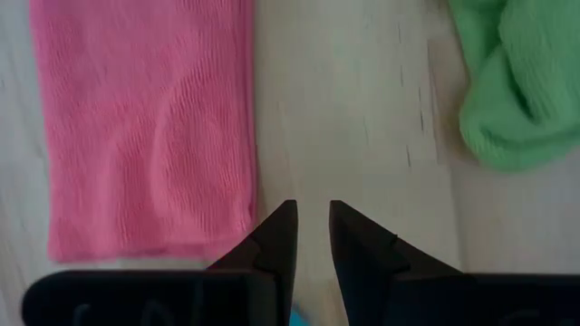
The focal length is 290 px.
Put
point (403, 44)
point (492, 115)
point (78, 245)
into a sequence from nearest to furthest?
1. point (492, 115)
2. point (403, 44)
3. point (78, 245)

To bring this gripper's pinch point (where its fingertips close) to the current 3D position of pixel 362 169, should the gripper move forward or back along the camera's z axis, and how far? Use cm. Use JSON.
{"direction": "forward", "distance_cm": 7.2}

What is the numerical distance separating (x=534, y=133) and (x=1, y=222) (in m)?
0.351

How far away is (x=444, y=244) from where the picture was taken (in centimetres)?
17.8

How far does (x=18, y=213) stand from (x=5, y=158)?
0.137ft

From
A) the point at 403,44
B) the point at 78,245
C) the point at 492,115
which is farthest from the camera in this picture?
the point at 78,245

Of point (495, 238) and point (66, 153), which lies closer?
point (495, 238)

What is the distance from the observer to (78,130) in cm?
20.2

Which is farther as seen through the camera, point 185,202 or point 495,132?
point 185,202

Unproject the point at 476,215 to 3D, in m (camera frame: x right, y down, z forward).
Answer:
(0.110, 0.030, 0.174)

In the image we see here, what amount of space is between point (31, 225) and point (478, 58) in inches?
12.65

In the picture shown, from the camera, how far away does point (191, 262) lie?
20.2cm

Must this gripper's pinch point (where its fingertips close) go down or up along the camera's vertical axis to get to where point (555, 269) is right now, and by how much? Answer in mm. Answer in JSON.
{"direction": "down", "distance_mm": 41}

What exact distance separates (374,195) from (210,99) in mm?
117

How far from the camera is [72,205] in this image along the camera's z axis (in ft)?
0.682

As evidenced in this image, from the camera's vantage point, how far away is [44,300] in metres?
0.034

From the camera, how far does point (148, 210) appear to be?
0.188 metres

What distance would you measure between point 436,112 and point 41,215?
0.937 feet

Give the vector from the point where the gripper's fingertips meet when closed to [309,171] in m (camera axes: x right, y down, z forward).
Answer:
(0.001, -0.016, 0.077)

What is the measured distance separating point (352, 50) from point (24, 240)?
0.276 metres

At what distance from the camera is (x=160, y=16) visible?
0.183 m

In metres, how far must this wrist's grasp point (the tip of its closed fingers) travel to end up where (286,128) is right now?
0.089

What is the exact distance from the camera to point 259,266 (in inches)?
2.37

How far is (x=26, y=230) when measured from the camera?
0.722 feet

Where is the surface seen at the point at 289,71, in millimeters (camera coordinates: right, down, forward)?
(-2, -59, 183)

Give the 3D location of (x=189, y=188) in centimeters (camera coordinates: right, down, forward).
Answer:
(-6.6, 1.5, 18.8)

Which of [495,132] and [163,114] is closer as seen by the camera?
[495,132]
